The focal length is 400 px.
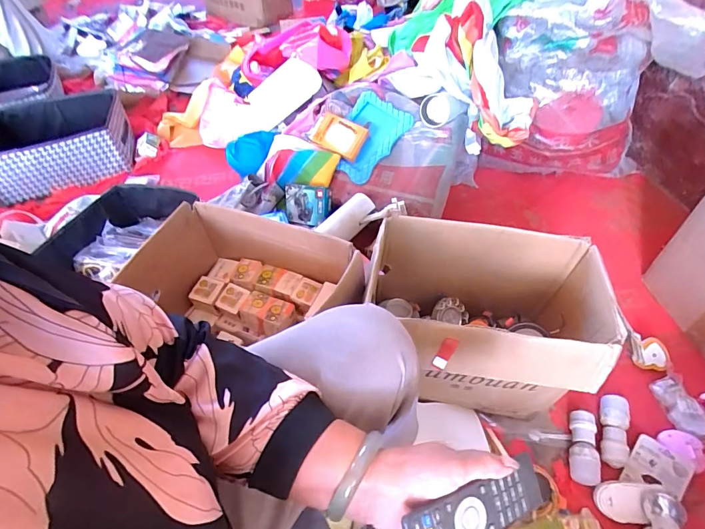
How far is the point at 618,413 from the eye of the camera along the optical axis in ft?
2.51

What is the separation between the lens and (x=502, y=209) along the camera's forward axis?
1.22 m

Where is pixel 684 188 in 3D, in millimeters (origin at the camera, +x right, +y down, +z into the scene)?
(987, -225, 1190)

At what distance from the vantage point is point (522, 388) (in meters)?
0.68

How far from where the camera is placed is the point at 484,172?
1.28 m

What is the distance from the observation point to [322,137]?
43.00 inches

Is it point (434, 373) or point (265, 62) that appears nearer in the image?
point (434, 373)

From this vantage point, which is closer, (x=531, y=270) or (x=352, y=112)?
(x=531, y=270)

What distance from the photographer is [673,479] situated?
704mm

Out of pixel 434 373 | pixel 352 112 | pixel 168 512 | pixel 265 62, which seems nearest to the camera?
pixel 168 512

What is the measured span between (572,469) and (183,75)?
2.11 m

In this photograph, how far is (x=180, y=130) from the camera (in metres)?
1.62

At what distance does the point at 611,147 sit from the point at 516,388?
0.83 m

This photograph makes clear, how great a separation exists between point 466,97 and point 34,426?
3.555 feet

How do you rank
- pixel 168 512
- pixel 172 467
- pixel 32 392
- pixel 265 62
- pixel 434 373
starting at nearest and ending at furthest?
pixel 32 392, pixel 168 512, pixel 172 467, pixel 434 373, pixel 265 62

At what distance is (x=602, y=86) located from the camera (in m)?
0.95

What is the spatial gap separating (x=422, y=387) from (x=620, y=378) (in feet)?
1.48

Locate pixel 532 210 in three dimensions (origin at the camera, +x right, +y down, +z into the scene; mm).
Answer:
(538, -161, 1196)

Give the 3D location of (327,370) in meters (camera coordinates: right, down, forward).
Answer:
(-0.024, 0.102, 0.384)

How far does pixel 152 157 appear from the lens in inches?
58.31

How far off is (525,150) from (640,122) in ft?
1.42

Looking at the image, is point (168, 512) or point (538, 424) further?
point (538, 424)

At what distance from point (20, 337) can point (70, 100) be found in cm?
184.1
